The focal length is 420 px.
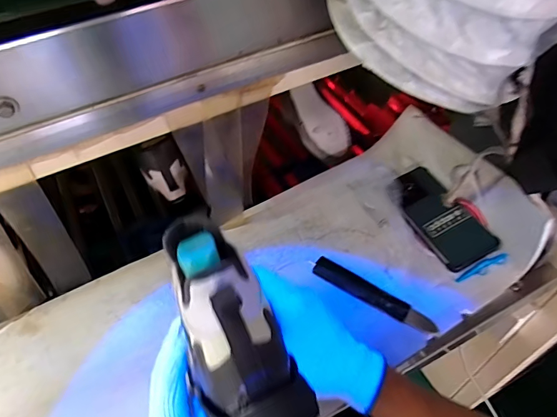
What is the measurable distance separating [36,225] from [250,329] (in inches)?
13.45

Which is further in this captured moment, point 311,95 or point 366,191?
point 311,95

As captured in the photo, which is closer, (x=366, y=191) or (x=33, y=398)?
(x=33, y=398)

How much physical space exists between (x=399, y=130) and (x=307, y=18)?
0.28 meters

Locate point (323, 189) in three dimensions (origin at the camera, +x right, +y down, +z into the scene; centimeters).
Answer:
(7.1, -3.0, 65.5)

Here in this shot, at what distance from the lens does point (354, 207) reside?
24.63 inches

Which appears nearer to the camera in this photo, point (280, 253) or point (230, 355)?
point (230, 355)

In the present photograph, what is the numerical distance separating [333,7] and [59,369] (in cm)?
50.3

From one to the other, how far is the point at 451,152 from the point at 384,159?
0.325 feet

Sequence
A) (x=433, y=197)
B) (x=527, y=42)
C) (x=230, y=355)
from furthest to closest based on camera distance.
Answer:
(x=433, y=197) > (x=527, y=42) > (x=230, y=355)

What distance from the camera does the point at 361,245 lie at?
0.59m

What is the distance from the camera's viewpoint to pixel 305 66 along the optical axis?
490mm

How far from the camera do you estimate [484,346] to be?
27.92 inches

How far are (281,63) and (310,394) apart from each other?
347 mm

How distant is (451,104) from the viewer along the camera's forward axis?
0.39 m

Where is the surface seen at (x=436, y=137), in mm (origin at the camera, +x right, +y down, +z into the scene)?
(245, -110, 648)

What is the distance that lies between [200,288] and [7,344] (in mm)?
407

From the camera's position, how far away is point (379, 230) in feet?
1.95

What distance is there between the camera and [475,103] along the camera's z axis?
38.5cm

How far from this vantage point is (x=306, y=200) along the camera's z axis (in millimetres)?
641

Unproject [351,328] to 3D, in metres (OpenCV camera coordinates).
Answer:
(0.092, 0.151, 0.525)

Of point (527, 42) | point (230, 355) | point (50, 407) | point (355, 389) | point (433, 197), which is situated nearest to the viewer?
point (230, 355)

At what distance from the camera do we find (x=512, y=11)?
29.2 centimetres
